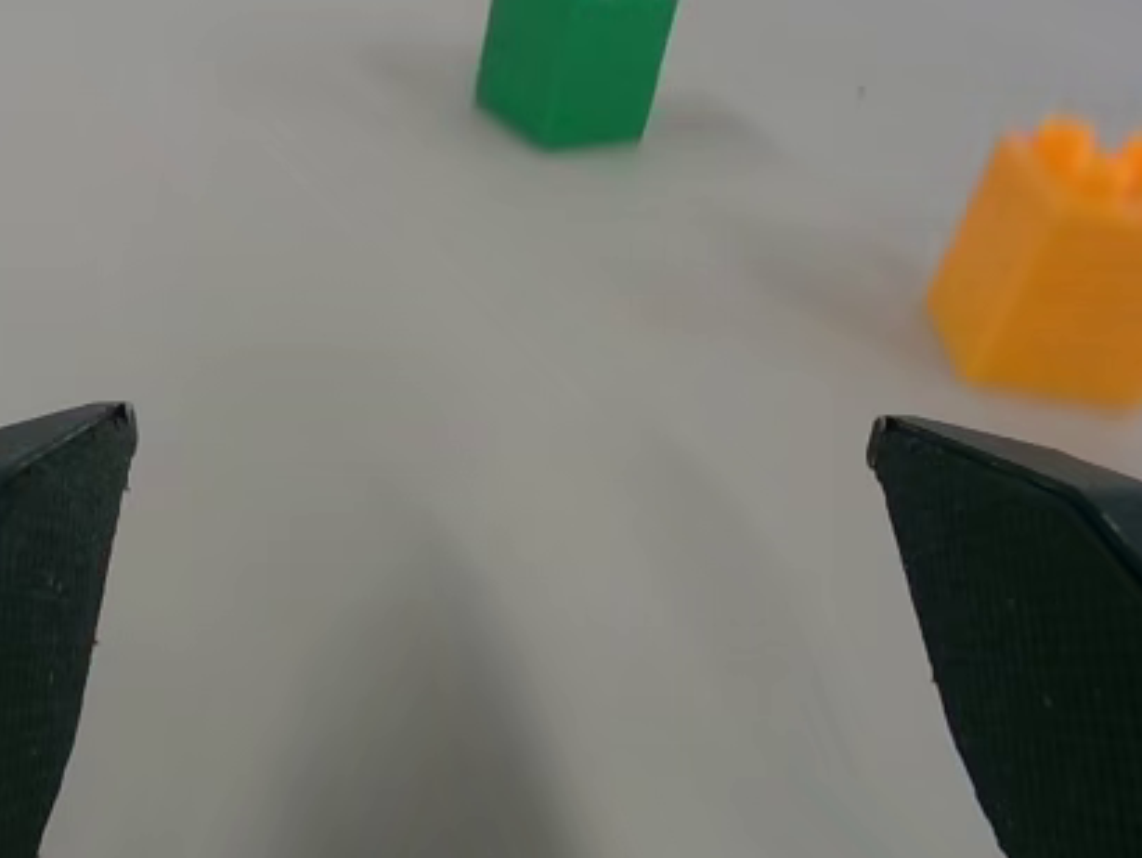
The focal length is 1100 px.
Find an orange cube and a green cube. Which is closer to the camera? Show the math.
Orange cube: pixel (1084, 257), depth ≈ 20.1 cm
Green cube: pixel (575, 45), depth ≈ 26.8 cm
Compare the depths: 20.1 < 26.8
Answer: orange cube
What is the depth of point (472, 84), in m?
0.310
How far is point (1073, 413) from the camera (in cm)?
21.3
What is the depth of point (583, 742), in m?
0.140
